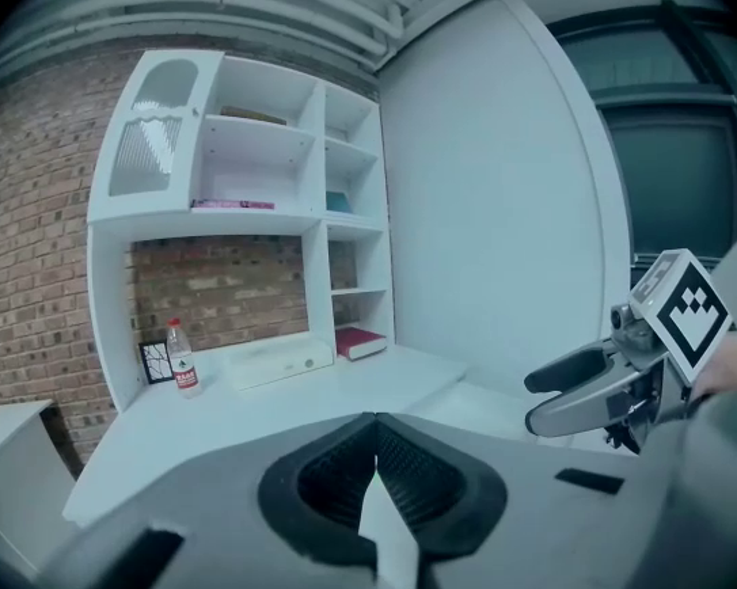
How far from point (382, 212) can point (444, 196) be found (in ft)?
1.17

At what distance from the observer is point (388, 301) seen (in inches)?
33.87

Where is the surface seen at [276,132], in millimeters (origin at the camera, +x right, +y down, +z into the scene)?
(-318, -567, 586)

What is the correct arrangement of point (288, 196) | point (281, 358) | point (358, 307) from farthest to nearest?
point (358, 307) → point (288, 196) → point (281, 358)

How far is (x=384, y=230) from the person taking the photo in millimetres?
846

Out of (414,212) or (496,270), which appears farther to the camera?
(414,212)

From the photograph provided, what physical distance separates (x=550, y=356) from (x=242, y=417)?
1021mm

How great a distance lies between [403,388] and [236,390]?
47.5 cm

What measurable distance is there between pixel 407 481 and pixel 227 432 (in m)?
0.45

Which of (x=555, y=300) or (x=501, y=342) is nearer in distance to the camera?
(x=555, y=300)

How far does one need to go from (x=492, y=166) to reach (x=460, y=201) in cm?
21.0

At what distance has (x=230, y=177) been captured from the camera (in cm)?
69.0

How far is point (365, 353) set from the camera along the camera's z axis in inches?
28.49

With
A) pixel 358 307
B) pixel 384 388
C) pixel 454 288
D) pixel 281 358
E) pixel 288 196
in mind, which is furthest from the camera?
pixel 358 307

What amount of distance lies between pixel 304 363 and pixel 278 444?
60.0 centimetres

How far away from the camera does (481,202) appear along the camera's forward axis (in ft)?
2.62

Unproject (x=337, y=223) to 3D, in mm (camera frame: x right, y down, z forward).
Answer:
(-110, -253, 709)

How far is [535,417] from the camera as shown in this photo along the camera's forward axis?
0.12 metres

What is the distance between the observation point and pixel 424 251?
1070 millimetres

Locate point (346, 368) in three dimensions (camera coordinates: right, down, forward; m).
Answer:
(-0.073, 0.244, 0.648)

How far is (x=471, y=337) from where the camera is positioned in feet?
2.88

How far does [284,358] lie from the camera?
58.7 centimetres
